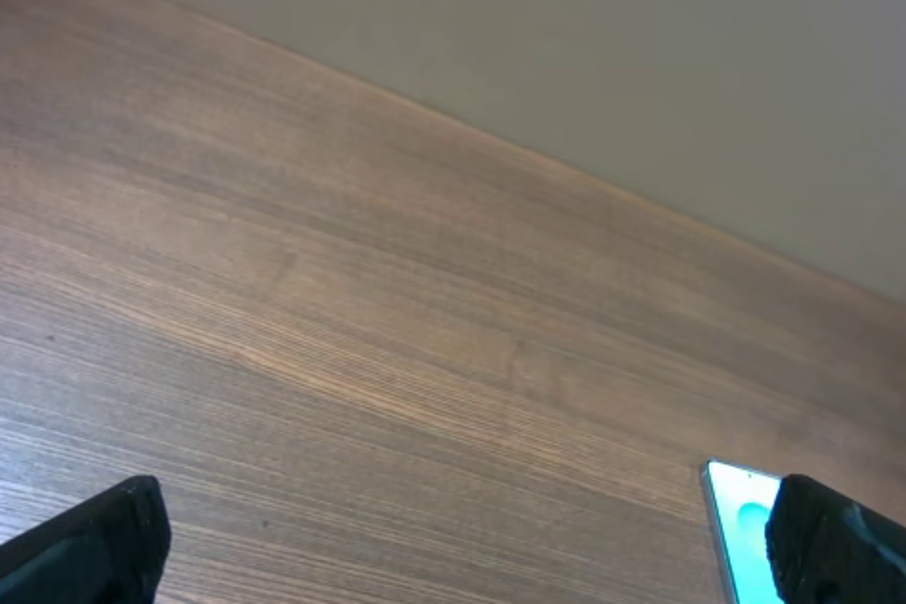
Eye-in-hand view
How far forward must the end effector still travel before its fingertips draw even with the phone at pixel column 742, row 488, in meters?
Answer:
0.239 meters.
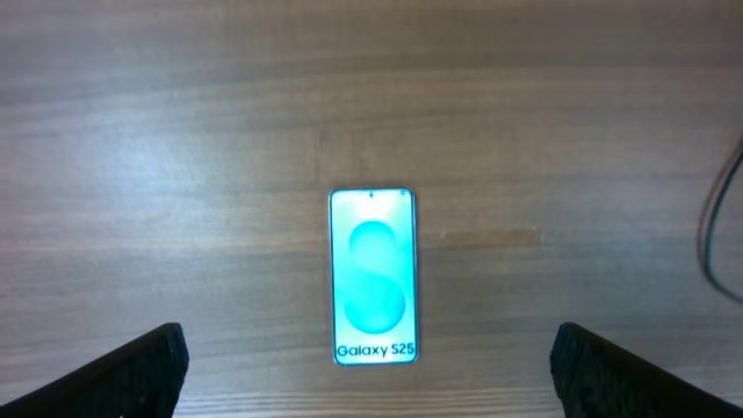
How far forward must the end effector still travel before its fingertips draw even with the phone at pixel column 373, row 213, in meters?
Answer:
0.215 meters.
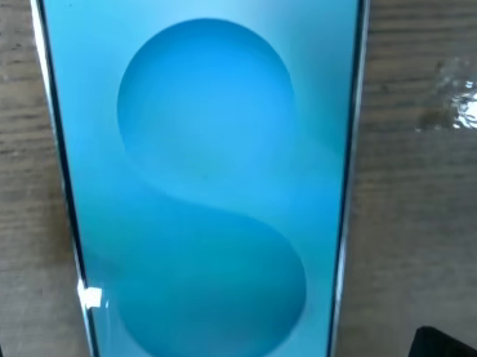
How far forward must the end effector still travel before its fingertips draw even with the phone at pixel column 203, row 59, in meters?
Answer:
0.026 meters.
